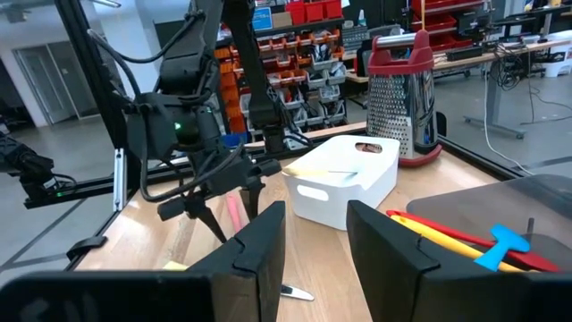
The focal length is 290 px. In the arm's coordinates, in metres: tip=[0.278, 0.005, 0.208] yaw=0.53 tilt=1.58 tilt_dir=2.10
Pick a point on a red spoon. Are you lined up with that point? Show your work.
Red spoon: pixel (529, 258)
Going straight down, the gripper lands: below the image
Gap right in the image ≈ 0.224 m
Gap up in the image ≈ 0.167 m
Image right, in the arm's axes = (cos(yaw), sin(yaw)) = (cos(0.53), sin(0.53)) = (0.863, 0.506)
Image up, in the arm's axes = (-sin(yaw), cos(yaw)) = (-0.506, 0.863)
Move = gap right × image right + gap up × image up = 0.224 × (0.863, 0.506) + 0.167 × (-0.506, 0.863) = (0.109, 0.257) m
Goal = tip + move = (0.278, 0.005) + (0.109, 0.257) = (0.387, 0.262) m
Distance to move = √(0.109² + 0.257²) = 0.279 m
Lined up (within 0.02 m)? 0.279 ≥ 0.02, so no
